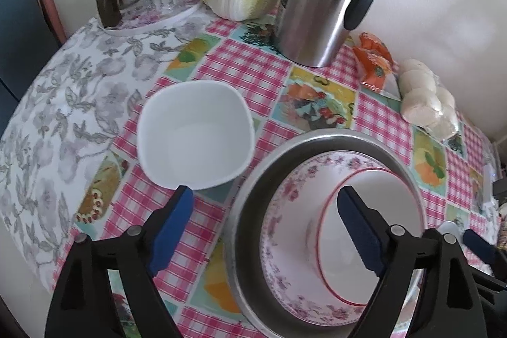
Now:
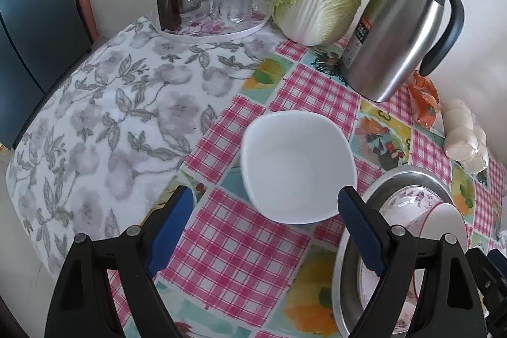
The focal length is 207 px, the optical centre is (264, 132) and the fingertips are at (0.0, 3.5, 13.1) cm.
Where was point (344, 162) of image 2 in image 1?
[243, 126]
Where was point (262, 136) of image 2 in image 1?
[160, 109]
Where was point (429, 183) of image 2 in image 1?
[367, 148]
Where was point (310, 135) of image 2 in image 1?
[212, 104]
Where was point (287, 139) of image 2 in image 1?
[189, 110]
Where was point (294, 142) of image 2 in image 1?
[197, 112]
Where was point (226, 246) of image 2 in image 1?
[146, 218]
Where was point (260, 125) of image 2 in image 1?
[158, 98]
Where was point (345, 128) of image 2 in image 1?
[267, 95]
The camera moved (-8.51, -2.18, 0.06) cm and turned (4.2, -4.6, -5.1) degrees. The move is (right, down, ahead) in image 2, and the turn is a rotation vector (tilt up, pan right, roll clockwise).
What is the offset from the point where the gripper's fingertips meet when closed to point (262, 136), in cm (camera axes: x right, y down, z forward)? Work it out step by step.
In image 1: (160, 109)
Lens distortion: too large to triangulate
Depth by eye ≈ 20.8 cm
Right of the camera = (x - centre x) · depth / focal length = (262 - 264) · 20.8 / 207 = -0.2 cm
Down from the camera = (y - centre y) · depth / focal length = (136 - 132) · 20.8 / 207 = 0.4 cm
From the fingertips = (right, down, depth) - fingertips = (-0.2, 0.4, 20.8) - (0.0, 3.5, 13.1) = (-0.2, -3.1, 7.7) cm
Would the fingertips close on that exact spot? no
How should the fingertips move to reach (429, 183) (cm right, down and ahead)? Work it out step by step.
In image 1: (367, 148)
Lens distortion: too large to triangulate
Depth by eye ≈ 19.8 cm
Right of the camera ≈ 21.4 cm
Down from the camera ≈ 6.6 cm
From the fingertips = (right, down, depth) - fingertips = (21.4, 6.6, 19.8) - (0.0, 3.5, 13.1) = (21.4, 3.1, 6.7) cm
Would the fingertips close on that exact spot? no
